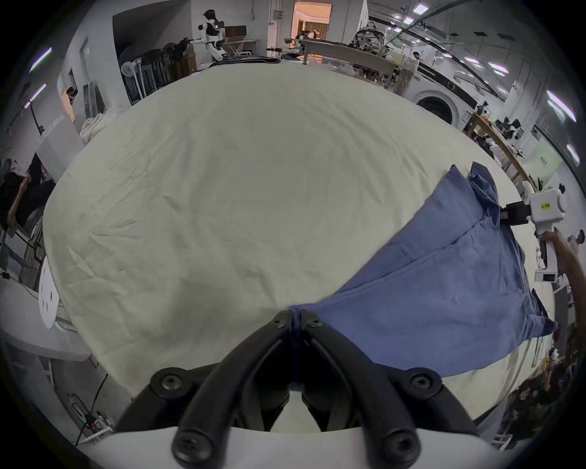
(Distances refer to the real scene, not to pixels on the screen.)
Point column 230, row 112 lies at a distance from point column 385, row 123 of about thirty-two centimetres.
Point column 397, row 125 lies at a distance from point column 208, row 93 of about forty-six centimetres.
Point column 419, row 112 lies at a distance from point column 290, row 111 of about sixty-three centimetres.
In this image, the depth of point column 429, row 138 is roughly thirty-two centimetres.
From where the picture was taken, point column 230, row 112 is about twenty-four centimetres away.
